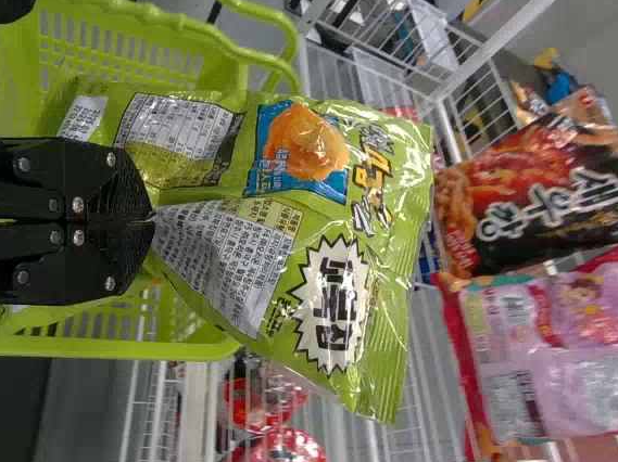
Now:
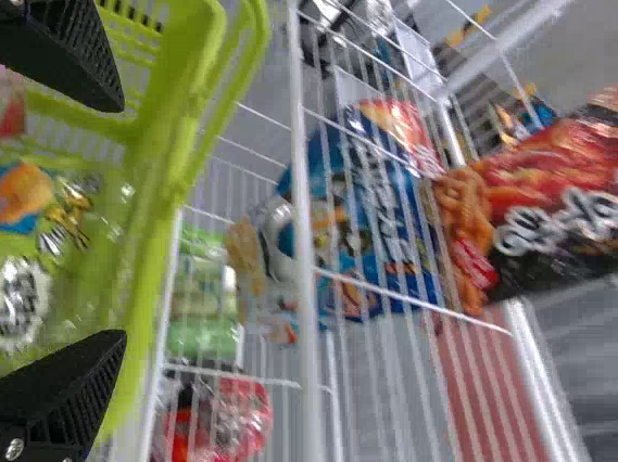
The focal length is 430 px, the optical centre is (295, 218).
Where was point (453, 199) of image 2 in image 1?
[445, 195]
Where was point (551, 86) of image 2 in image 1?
[570, 51]
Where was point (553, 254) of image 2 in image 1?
[520, 239]
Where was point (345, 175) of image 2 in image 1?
hidden
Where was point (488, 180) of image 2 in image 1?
[472, 180]
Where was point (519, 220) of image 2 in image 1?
[495, 213]
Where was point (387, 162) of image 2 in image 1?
hidden
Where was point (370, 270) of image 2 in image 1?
hidden
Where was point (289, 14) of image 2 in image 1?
[300, 48]
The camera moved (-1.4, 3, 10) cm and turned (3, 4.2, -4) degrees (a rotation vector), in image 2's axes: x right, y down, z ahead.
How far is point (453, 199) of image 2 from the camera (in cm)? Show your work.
Same point in image 1: (445, 195)
Lens distortion: small
Corrected for the turn = (445, 195) rotated by (-3, -4.2, 4) degrees = (411, 227)
Parallax in x = 411 - 453 = -42 px
Pixels from centre = 411 - 295 = 116 px
Depth = (focal length × move right - pixels from centre × move ahead) / parallax = (430 × (-1.4) - 116 × 10) / (-42) = (-602 - 1160) / (-42) = -1762 / (-42) = 42.0 cm
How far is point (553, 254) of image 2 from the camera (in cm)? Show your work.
Same point in image 1: (520, 239)
Lens distortion: small
Corrected for the turn = (520, 239) rotated by (-3, -4.2, 4) degrees = (480, 275)
Parallax in x = 480 - 553 = -73 px
Pixels from centre = 480 - 295 = 185 px
Depth = (focal length × move right - pixels from centre × move ahead) / parallax = (430 × (-1.4) - 185 × 10) / (-73) = (-602 - 1850) / (-73) = -2452 / (-73) = 33.6 cm
